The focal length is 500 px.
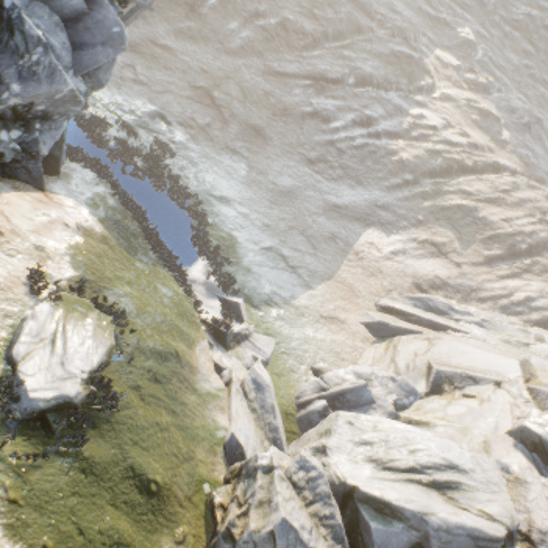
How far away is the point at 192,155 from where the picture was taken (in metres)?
28.3

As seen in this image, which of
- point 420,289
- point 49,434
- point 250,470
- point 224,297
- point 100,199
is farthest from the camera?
point 420,289

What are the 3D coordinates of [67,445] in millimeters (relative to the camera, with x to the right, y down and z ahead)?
(-4234, 3573, 11117)

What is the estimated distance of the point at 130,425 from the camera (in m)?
12.6

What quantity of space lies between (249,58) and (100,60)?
73.0 feet

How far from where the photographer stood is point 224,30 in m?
37.3

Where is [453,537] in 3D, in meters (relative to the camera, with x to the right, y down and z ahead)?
(4.73, 6.85, 12.87)

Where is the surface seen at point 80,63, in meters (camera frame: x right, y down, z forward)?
(-6.51, -7.24, 17.57)

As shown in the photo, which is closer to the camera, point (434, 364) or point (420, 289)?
point (434, 364)

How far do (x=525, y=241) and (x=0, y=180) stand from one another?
36.4 m

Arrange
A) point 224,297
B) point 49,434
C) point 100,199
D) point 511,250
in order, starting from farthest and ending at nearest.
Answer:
point 511,250 > point 224,297 > point 100,199 > point 49,434

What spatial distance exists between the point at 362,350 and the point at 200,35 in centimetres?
2560

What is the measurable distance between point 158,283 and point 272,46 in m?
29.0

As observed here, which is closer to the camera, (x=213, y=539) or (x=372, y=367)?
(x=213, y=539)

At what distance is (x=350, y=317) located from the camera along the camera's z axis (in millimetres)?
26044

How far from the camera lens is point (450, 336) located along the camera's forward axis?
25513mm

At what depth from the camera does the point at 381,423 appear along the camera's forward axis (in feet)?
55.1

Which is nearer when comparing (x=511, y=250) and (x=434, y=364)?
(x=434, y=364)

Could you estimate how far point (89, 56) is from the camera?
17604 millimetres

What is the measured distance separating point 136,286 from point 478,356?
52.1 ft

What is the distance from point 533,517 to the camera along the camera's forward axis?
13.9 metres

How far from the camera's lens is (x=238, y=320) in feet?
68.2

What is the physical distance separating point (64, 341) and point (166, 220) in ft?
37.4
